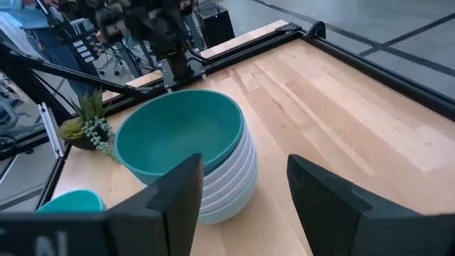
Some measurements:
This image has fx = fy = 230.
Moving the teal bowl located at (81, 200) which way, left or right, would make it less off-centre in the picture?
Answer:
right
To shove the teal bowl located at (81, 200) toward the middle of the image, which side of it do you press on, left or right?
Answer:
left
